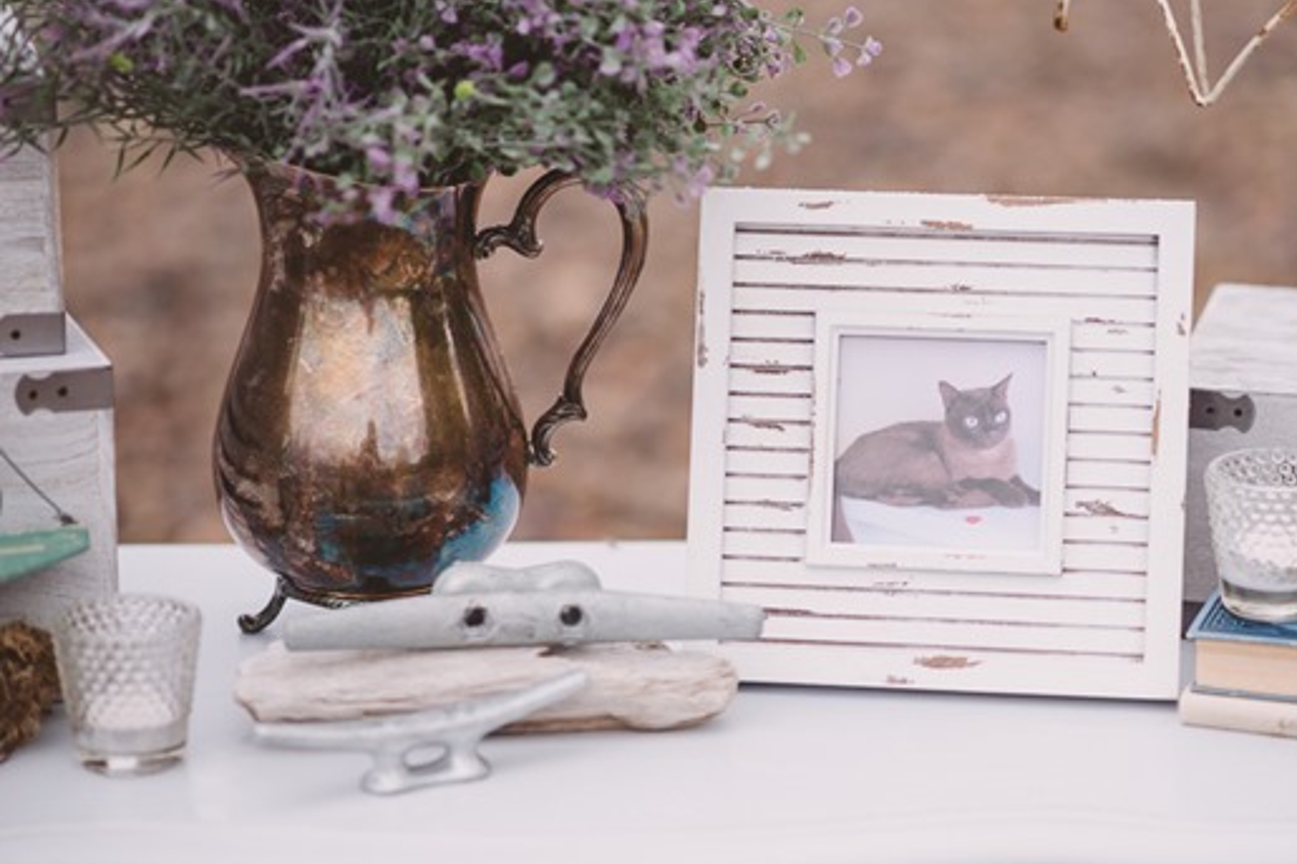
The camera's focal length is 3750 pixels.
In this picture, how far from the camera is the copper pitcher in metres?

roughly 1.86m

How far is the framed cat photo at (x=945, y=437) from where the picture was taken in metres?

roughly 1.89m

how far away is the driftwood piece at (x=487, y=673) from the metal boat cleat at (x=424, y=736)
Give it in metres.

roughly 0.05m

